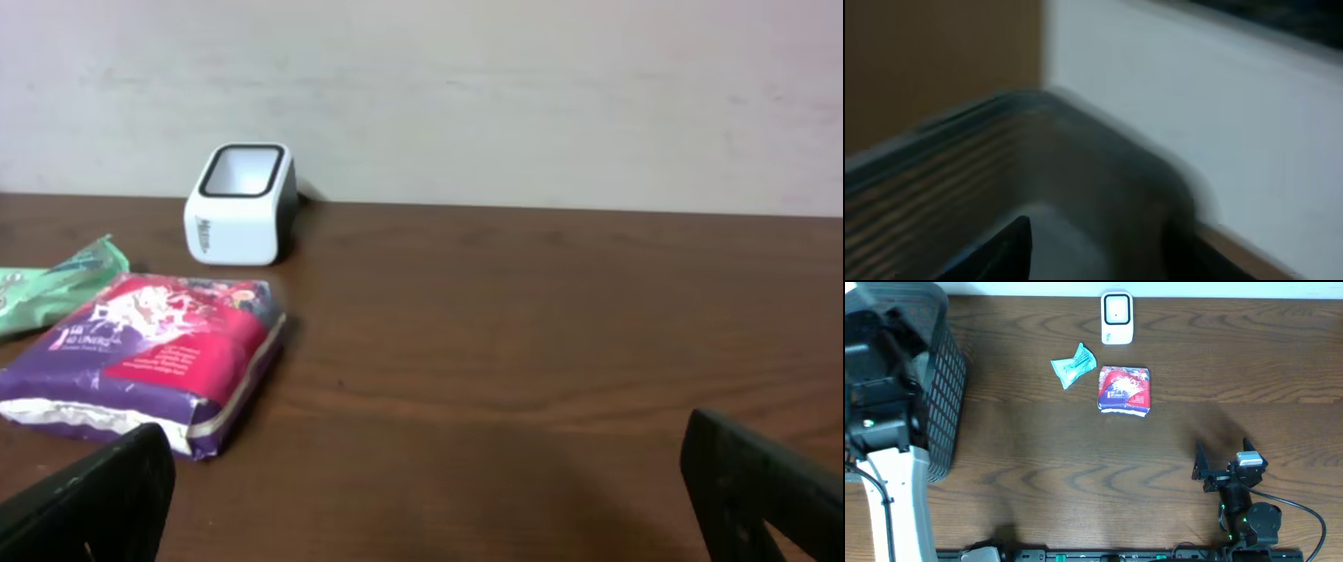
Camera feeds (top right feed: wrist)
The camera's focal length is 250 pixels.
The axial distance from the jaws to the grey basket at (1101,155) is 24.0 centimeters.
